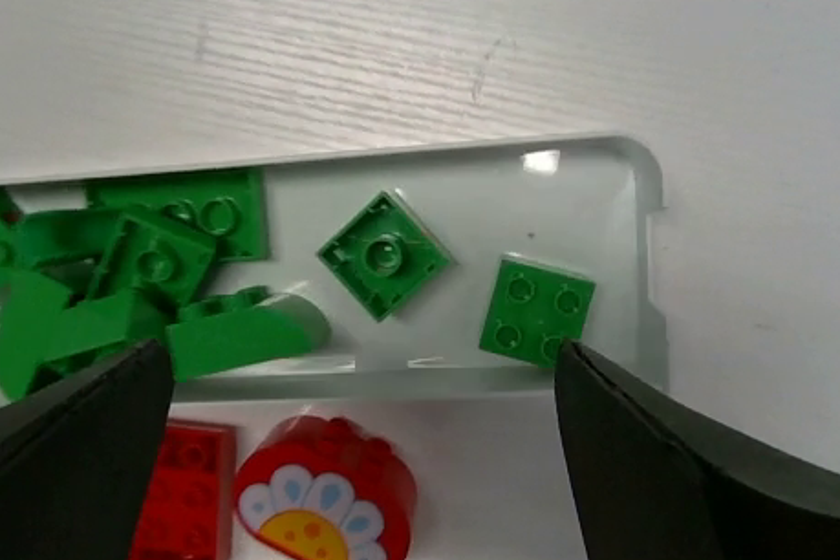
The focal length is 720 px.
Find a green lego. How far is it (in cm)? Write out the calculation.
Position in the image: (381, 255)
Opposite edges: (347, 290), (420, 223)
Span in the image = sqrt((420 - 347)^2 + (290 - 223)^2) = 99 px
Actual span: about 3.3 cm
Distance from the camera = focal length * actual span / span in the image = 720 * 3.3 / 99 = 24.0 cm
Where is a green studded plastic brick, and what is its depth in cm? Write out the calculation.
Position in the image: (540, 302)
Opposite edges: (525, 359), (549, 268)
Span in the image = sqrt((549 - 525)^2 + (359 - 268)^2) = 94 px
Actual span: about 3.3 cm
Distance from the camera = focal length * actual span / span in the image = 720 * 3.3 / 94 = 25.3 cm
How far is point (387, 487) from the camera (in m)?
0.241
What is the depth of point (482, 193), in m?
0.252
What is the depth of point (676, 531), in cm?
8.7
